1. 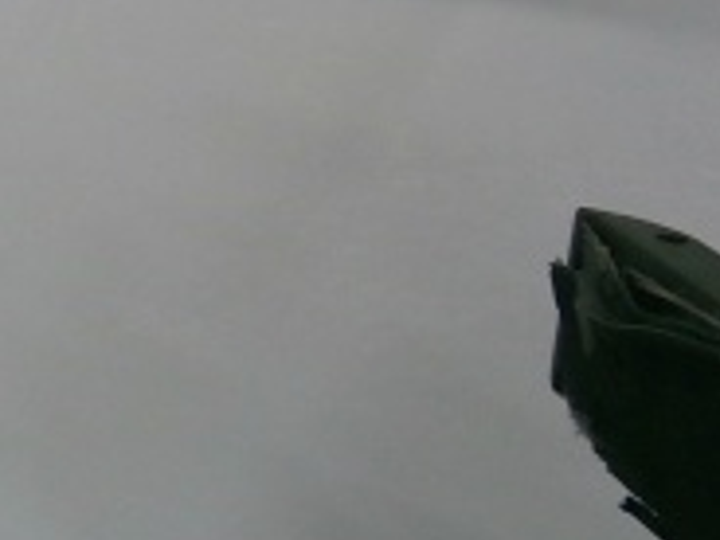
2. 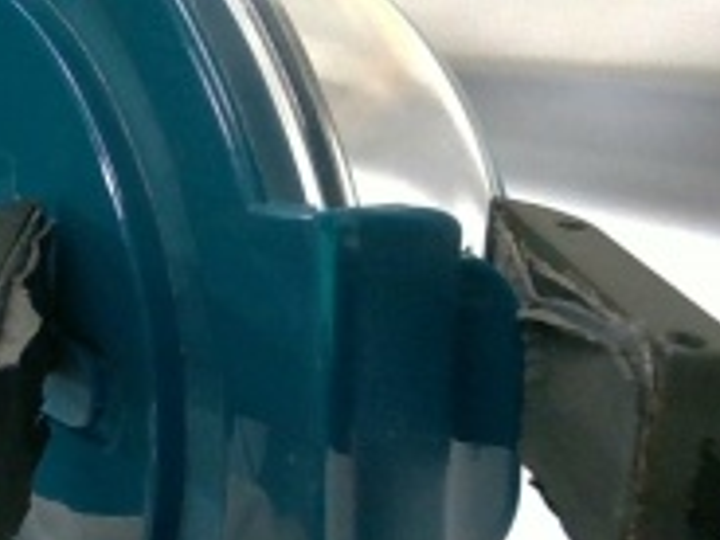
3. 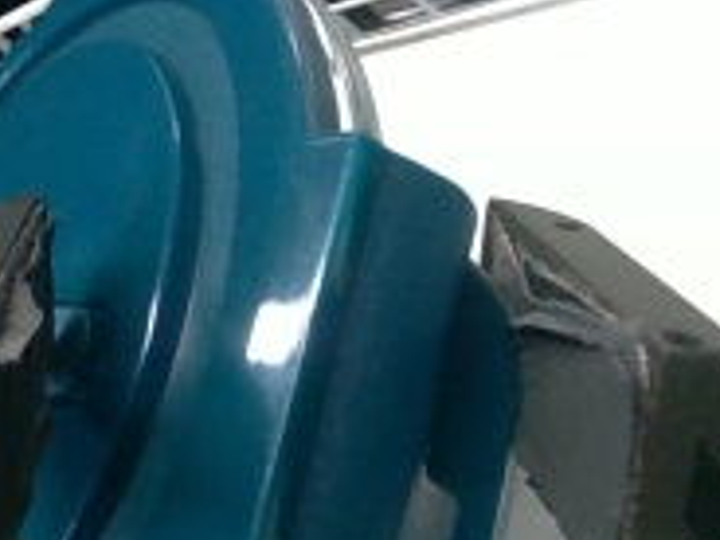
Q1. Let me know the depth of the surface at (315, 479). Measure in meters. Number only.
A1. 0.074

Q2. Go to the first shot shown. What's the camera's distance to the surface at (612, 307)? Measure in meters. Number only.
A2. 0.093

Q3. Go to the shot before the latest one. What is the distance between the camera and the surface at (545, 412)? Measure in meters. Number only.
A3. 0.085

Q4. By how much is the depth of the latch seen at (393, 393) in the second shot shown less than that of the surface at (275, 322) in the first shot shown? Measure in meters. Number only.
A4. 0.106

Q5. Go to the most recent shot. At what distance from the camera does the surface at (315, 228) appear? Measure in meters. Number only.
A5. 0.079

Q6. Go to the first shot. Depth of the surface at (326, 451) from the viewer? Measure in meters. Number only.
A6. 0.163

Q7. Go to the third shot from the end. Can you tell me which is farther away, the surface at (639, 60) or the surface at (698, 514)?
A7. surface at (639, 60)

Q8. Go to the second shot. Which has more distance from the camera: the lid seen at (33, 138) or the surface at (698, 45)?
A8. surface at (698, 45)

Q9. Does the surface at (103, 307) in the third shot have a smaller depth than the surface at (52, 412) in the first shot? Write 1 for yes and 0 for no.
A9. 1

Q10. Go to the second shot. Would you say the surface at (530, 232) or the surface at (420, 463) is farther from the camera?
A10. surface at (530, 232)

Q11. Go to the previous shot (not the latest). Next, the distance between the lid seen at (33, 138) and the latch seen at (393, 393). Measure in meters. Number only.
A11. 0.051

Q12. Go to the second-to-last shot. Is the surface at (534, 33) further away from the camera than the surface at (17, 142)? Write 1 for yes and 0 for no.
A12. 1

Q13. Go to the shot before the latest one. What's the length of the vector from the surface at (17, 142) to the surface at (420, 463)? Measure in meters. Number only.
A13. 0.059

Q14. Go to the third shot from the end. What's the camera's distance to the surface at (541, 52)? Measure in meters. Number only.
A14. 0.213

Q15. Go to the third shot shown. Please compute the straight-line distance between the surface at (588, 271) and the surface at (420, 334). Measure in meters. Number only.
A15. 0.017

